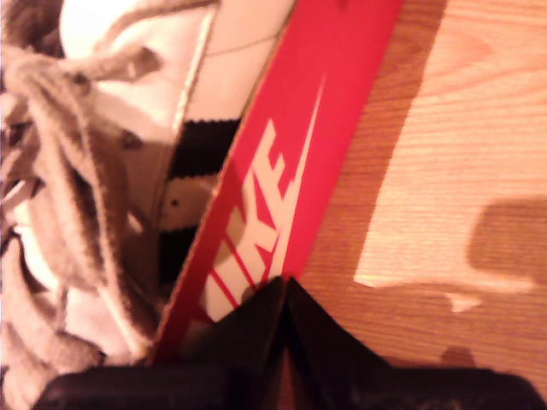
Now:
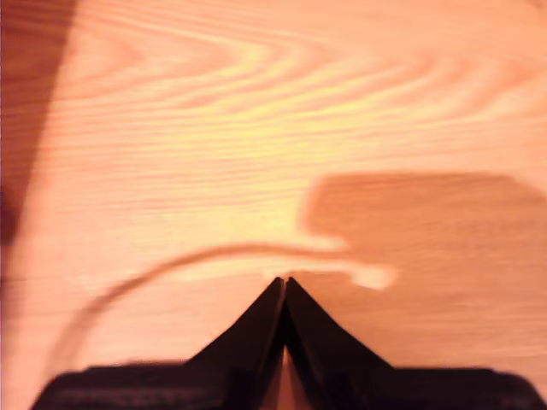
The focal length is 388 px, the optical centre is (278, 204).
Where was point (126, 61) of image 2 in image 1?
[474, 55]
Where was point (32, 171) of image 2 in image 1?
[385, 167]
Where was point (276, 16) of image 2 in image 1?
out of view
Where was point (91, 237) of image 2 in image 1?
[451, 238]
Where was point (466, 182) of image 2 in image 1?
out of view
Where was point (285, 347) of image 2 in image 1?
on the gripper
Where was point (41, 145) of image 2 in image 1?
[391, 143]
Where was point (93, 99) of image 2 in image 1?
[442, 97]
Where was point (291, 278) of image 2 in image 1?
on the gripper
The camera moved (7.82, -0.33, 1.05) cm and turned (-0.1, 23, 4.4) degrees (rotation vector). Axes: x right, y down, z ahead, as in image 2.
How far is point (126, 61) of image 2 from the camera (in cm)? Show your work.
Match in image 1: (474, 55)
Lens distortion: small
With the camera's turn undone = (474, 55) rotated by (0.1, -23, -4.4) degrees = (294, 62)
Parallax in x = 294 − 126 = 168 px
Pixels from centre = 294 − 278 = 16 px
Depth = (focal length × move right − pixels from centre × move ahead) / parallax = (388 × 7.82 − 16 × 1.05) / 168 = (3034.16 − 16.8) / 168 = 3017.36 / 168 = 18.0 cm
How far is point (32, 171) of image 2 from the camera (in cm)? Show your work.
Match in image 1: (385, 167)
Lens distortion: small
With the camera's turn undone = (385, 167) rotated by (0.1, -23, -4.4) degrees = (223, 165)
Parallax in x = 223 − 32 = 191 px
Pixels from centre = 223 − 278 = -55 px
Depth = (focal length × move right − pixels from centre × move ahead) / parallax = (388 × 7.82 − (-55) × 1.05) / 191 = (3034.16 − (-57.75)) / 191 = 3091.91 / 191 = 16.2 cm
